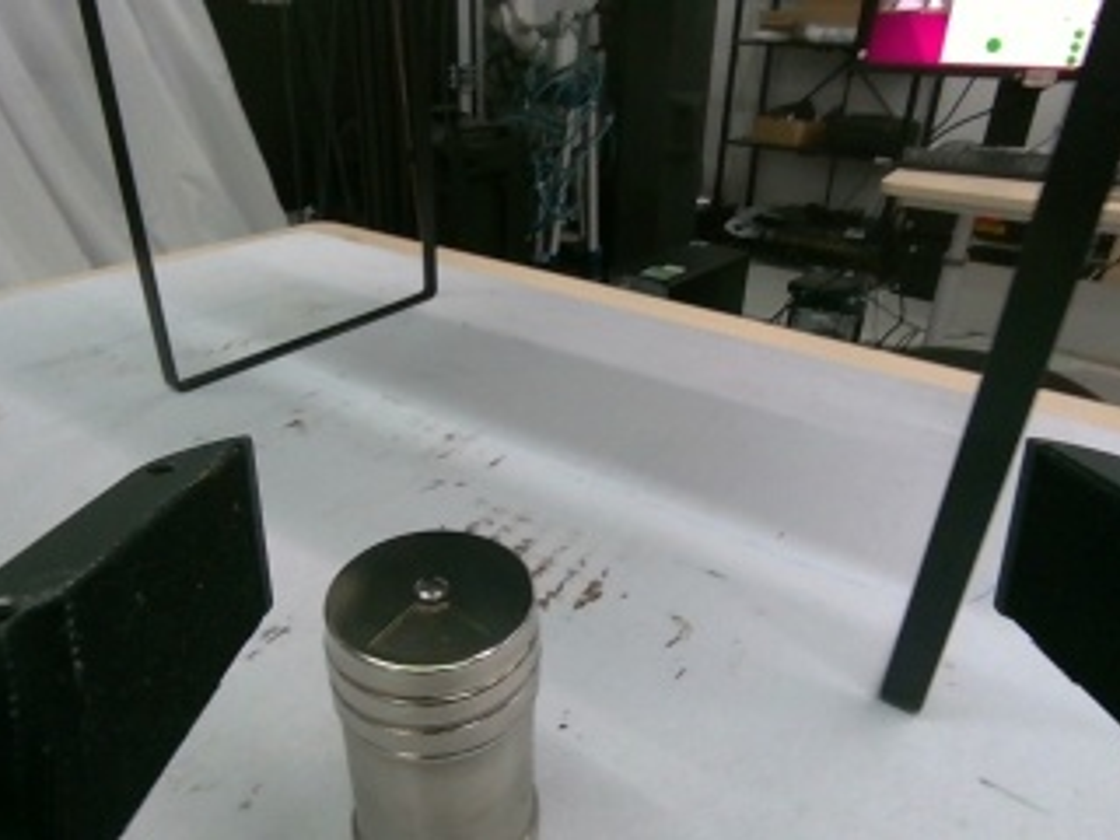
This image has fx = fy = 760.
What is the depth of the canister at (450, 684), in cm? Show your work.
Actual size: about 3.8 cm
Edges: (330, 684), (537, 684)
Size in pixels = 537 - 330 = 207 px
Distance from the camera = focal length * actual size / size in pixels = 760 * 3.8 / 207 = 14.0 cm
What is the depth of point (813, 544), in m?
0.294
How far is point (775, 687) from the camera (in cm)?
23.0
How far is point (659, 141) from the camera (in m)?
2.387
